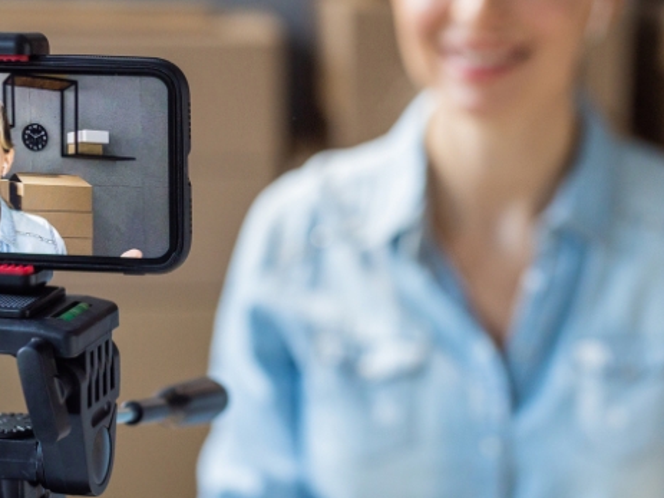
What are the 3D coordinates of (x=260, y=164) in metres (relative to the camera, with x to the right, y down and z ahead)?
(-0.05, -0.05, 0.87)

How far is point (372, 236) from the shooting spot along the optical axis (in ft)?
3.47

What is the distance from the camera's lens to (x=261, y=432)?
1003mm

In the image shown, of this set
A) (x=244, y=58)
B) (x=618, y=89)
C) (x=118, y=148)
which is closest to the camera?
(x=118, y=148)

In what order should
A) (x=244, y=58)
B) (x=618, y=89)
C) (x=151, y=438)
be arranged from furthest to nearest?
1. (x=618, y=89)
2. (x=244, y=58)
3. (x=151, y=438)

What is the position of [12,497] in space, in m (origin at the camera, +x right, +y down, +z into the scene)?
(-0.10, 0.08, 0.41)

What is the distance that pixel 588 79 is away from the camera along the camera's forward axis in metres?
1.66

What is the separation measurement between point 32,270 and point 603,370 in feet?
2.28

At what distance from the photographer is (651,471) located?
3.30ft

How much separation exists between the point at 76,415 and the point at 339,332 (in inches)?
25.2

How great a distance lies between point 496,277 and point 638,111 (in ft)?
2.83

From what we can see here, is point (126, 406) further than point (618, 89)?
No

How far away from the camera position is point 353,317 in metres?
1.03

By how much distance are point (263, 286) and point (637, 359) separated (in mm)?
293

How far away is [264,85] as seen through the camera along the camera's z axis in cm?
115

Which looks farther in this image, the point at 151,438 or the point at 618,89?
the point at 618,89

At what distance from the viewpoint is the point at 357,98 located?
160 centimetres

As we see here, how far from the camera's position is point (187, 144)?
15.3 inches

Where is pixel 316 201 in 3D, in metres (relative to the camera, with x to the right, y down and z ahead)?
(-0.01, -0.04, 1.08)

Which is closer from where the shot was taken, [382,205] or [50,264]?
[50,264]

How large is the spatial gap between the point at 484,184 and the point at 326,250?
14 centimetres

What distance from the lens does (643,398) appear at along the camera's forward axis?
3.33 ft

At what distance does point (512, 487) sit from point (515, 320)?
5.0 inches
